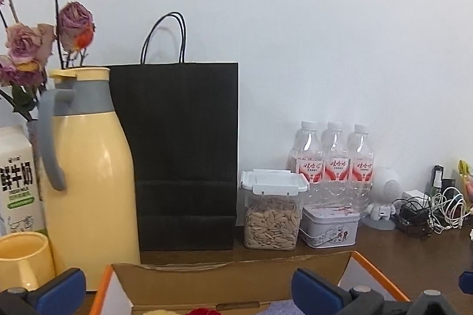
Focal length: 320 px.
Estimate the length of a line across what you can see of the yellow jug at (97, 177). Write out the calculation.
True size ~ 13.3 cm
Edge pixels: (40, 182), (133, 175)
Size in pixels = sqrt((133 - 40)**2 + (182 - 175)**2) = 93 px
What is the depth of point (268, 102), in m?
0.639
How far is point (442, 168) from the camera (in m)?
0.664
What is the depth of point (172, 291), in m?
0.404
